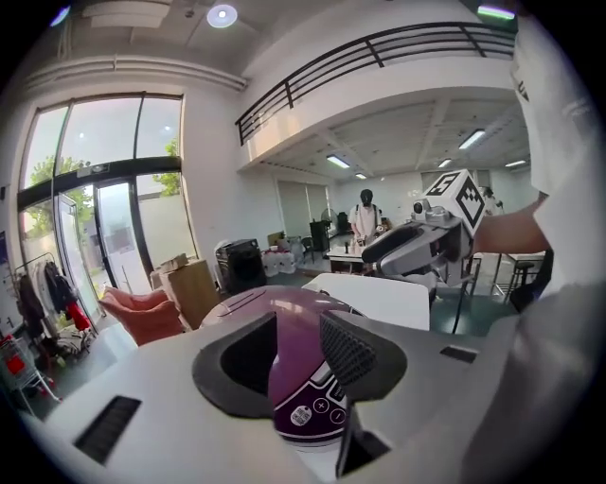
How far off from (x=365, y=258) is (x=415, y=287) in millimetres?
579

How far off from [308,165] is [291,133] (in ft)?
8.18

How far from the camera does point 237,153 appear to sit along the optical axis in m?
2.80

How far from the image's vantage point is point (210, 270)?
2545 millimetres

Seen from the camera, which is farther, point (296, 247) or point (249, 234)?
point (296, 247)

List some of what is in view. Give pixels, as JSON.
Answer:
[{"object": "cooker", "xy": [284, 351]}]

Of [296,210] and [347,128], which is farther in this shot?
[296,210]

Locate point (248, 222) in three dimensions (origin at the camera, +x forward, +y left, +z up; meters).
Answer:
(3.235, 1.178, 0.448)

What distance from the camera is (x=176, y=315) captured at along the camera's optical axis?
1.08 metres

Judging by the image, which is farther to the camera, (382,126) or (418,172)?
(418,172)

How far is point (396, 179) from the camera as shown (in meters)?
4.92

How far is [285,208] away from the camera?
13.911 feet

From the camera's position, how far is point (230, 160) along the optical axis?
9.129 feet

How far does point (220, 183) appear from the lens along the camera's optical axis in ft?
8.71

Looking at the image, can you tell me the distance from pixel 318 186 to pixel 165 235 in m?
5.31

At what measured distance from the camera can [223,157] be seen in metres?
2.66

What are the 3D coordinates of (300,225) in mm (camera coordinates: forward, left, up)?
(4789, -60, 549)

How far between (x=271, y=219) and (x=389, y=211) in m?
4.87
